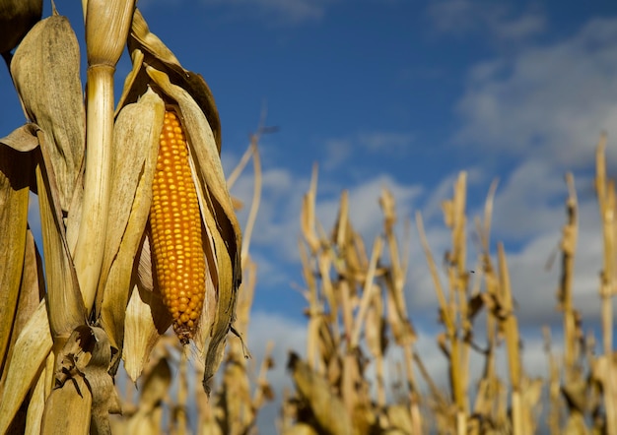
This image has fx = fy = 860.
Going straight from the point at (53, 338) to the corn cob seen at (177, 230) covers five inches.
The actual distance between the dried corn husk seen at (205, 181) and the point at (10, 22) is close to eight inches.
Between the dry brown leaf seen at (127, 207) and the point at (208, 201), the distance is three inches.
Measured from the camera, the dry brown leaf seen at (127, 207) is twenty-five inches away.
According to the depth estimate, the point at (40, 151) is twenty-five inches from the camera.
